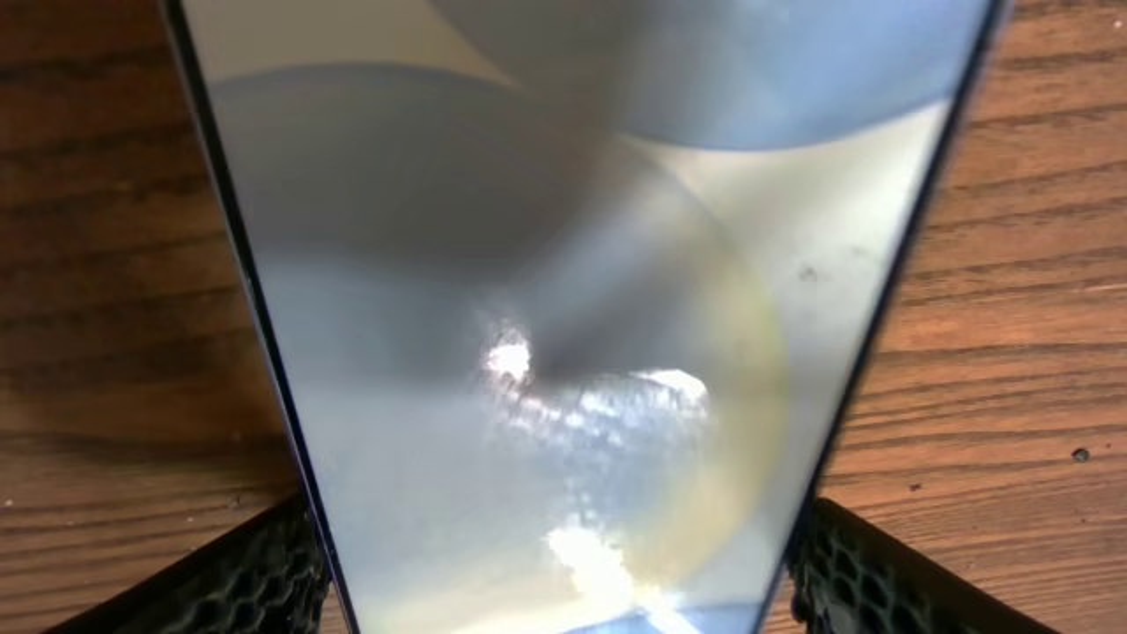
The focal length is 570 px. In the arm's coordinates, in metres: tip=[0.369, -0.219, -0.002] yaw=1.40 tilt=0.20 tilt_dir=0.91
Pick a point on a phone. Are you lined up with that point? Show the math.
Phone: at (573, 196)
Where the gripper would land: (559, 520)
Gap right in the picture ≈ 0.001 m
Gap up in the picture ≈ 0.056 m
Picture right, in the arm's axes = (cos(yaw), sin(yaw)) = (cos(1.40), sin(1.40)) = (0.170, 0.985)
Picture up, in the arm's axes = (-sin(yaw), cos(yaw)) = (-0.985, 0.170)
Move = gap right × picture right + gap up × picture up = 0.001 × (0.170, 0.985) + 0.056 × (-0.985, 0.170) = (-0.055, 0.011) m
New position = tip + move = (0.369, -0.219) + (-0.055, 0.011) = (0.314, -0.208) m
Length of the move = √((-0.055)² + 0.011²) = 0.056 m
Lined up (within 0.02 m)? 0.056 ≥ 0.02, so no
